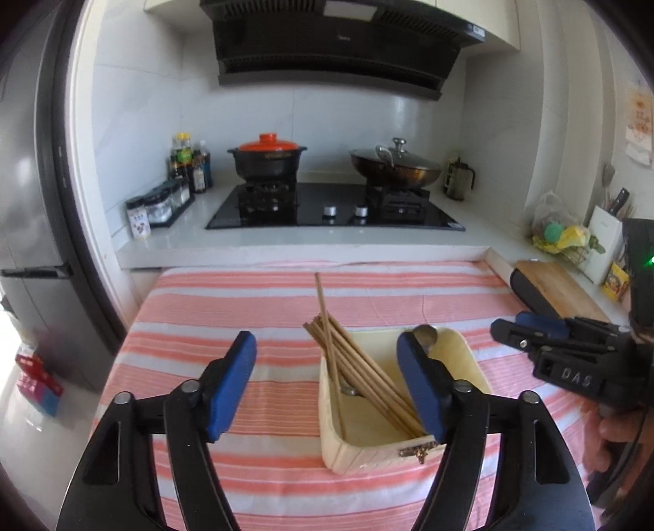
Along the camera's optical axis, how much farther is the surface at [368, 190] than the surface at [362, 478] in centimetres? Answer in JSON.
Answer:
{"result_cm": 65.5}
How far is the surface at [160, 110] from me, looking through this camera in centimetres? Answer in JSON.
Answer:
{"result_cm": 61.3}
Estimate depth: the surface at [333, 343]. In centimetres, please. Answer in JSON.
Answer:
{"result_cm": 23.8}
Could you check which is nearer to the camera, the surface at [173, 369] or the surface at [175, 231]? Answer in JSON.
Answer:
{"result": "surface at [173, 369]"}
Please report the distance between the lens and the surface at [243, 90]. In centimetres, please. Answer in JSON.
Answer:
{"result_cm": 78.8}
